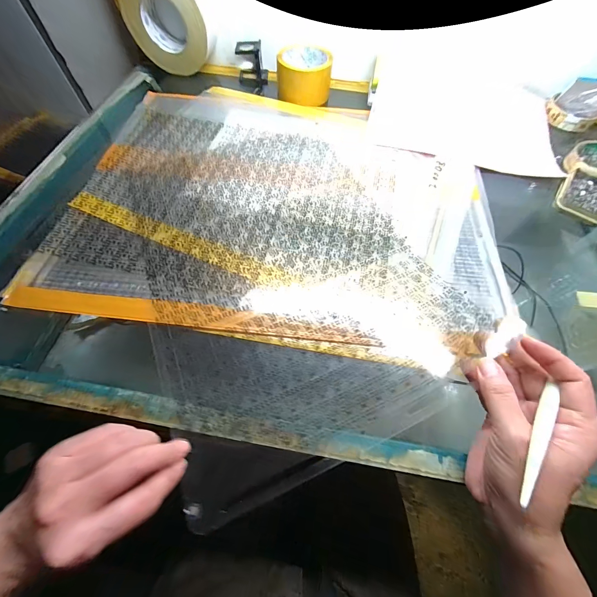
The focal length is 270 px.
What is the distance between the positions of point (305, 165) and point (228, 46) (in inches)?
13.92

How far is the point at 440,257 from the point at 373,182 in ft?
0.476

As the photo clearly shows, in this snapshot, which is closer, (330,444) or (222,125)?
(330,444)

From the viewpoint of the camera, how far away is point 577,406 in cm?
18.7

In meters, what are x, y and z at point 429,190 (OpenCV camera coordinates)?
(0.183, -0.151, 0.376)

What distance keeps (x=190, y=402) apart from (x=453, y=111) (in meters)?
0.584

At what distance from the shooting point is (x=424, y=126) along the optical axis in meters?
0.436

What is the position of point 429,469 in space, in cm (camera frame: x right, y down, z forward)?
(11.2, 14.7, 23.0)

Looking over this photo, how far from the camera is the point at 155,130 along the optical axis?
16.84 inches

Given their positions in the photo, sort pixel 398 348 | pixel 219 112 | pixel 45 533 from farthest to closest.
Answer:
pixel 219 112 → pixel 398 348 → pixel 45 533

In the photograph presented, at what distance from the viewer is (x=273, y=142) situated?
1.371ft

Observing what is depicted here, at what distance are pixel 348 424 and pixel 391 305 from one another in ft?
0.420

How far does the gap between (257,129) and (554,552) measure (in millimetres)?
560

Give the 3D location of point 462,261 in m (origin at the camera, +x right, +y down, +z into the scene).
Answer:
(0.198, -0.045, 0.322)

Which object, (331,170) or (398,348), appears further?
(331,170)

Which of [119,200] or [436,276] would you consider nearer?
[436,276]

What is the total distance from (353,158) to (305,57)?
24.7 centimetres

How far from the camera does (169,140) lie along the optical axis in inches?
16.48

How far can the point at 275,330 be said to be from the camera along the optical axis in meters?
0.274

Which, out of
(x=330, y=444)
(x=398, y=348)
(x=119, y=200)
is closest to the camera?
(x=330, y=444)

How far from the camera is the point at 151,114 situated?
448 millimetres

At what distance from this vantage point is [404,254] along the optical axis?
1.050 ft

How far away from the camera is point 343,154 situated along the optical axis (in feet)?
1.346
